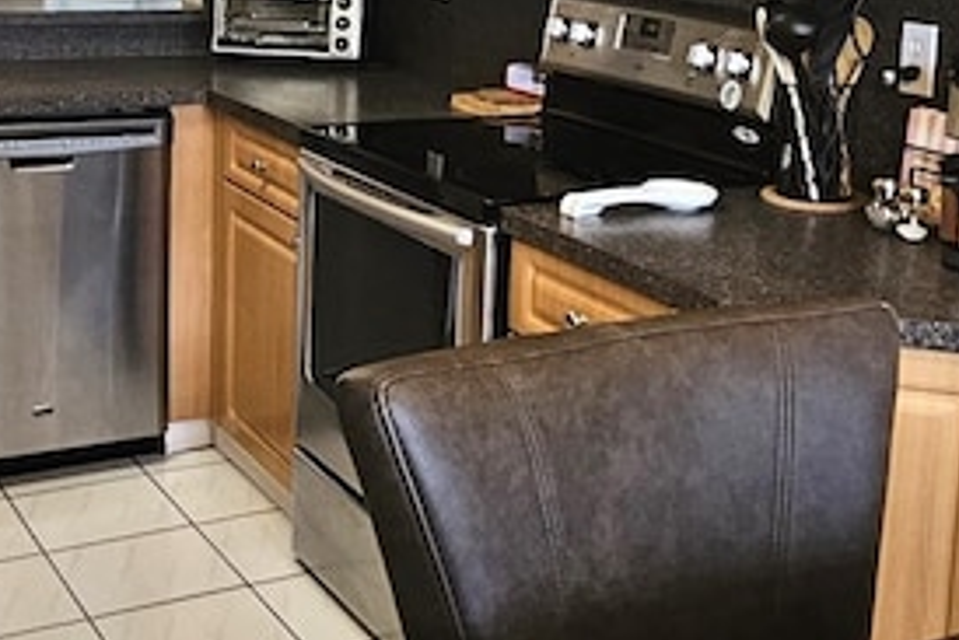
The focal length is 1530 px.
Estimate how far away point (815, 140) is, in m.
2.598
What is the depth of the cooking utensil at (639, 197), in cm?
246.1
